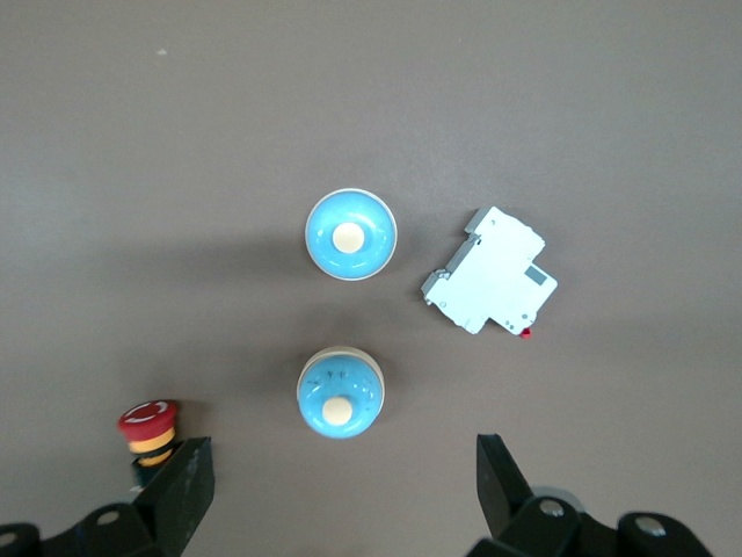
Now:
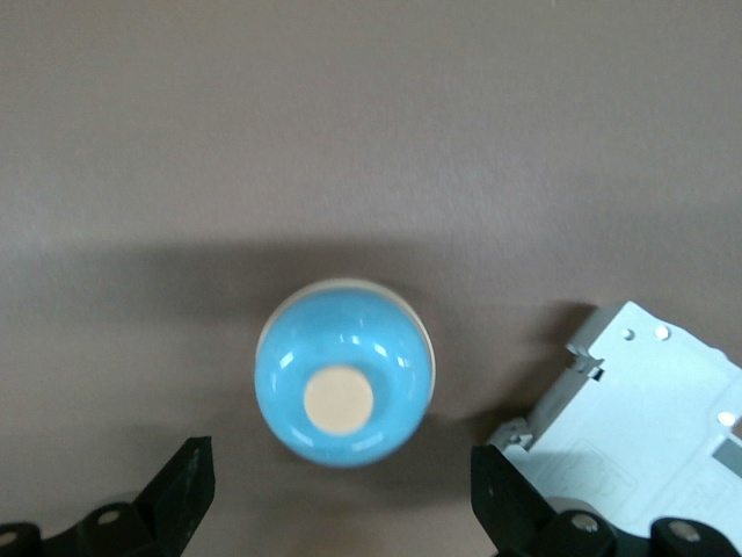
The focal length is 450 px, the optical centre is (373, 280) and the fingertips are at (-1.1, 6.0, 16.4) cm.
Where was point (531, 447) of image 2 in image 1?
[449, 278]
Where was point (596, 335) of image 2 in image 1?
[478, 223]
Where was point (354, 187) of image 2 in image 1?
[354, 140]
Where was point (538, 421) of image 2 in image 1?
[451, 267]
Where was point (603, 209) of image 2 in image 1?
[486, 154]
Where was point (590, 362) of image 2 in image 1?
[475, 236]
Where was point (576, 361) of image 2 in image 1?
[469, 236]
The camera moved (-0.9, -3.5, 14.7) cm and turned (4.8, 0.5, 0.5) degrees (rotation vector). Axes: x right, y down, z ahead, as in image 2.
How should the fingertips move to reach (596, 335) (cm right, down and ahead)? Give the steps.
Match in image 1: (478, 223)
Lens distortion: small
With the camera's turn undone = (478, 223) rotated by (-4.8, -0.5, -0.5) degrees = (473, 260)
Disparity in x = 473 - 596 = -123 px
Pixels from centre = 473 - 373 = 100 px
Depth = (focal length × move right - pixels from centre × move ahead) / disparity = (450 × (-0.9) - 100 × 14.7) / (-123) = (-405 - 1470) / (-123) = -1875 / (-123) = 15.2 cm
Right of the camera = (x - centre x) × depth / focal length = (596 - 373) × 15.2 / 450 = 7.5 cm
Down from the camera = (y - centre y) × depth / focal length = (335 - 280) × 15.2 / 450 = 1.9 cm
Offset = (right, down, depth) - fingertips = (7.5, 1.9, 15.2) - (-1.1, 6.0, 16.4) = (8.6, -4.1, -1.2) cm
Is that point where the fingertips would close? no
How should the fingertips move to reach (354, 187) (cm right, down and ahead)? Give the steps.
Match in image 1: (354, 140)
Lens distortion: small
With the camera's turn undone = (354, 140) rotated by (-4.8, -0.5, -0.5) degrees = (349, 181)
Disparity in y = 181 - 187 = -6 px, too small to triangulate
Depth ≈ 16.3 cm
Right of the camera = (x - centre x) × depth / focal length = (354 - 373) × 16.3 / 450 = -0.7 cm
Down from the camera = (y - centre y) × depth / focal length = (187 - 280) × 16.3 / 450 = -3.4 cm
Offset = (right, down, depth) - fingertips = (-0.7, -3.4, 16.3) - (-1.1, 6.0, 16.4) = (0.4, -9.4, -0.1) cm
Is that point where the fingertips would close? no
